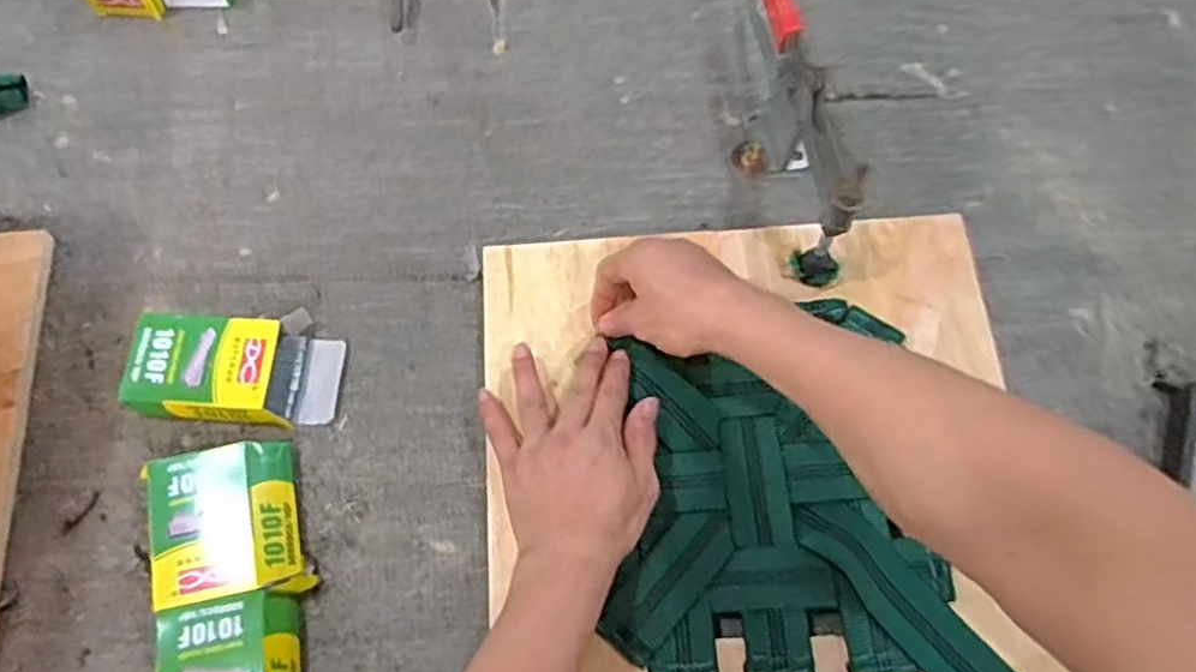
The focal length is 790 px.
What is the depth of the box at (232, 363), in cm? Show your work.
Edge pixels: (125, 363), (343, 378)
Physical span ≈ 17.0 cm
Apparent span = √((343 - 125)² + (378 - 363)²) = 219 px
Distance = focal length · physical span / apparent span = 790 · 17.0 / 219 = 61.3 cm
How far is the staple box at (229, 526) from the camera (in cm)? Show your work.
Edge pixels: (147, 536), (300, 514)
Physical span ≈ 11.3 cm
Apparent span = √((300 - 147)² + (536 - 514)²) = 155 px
Distance = focal length · physical span / apparent span = 790 · 11.3 / 155 = 57.6 cm
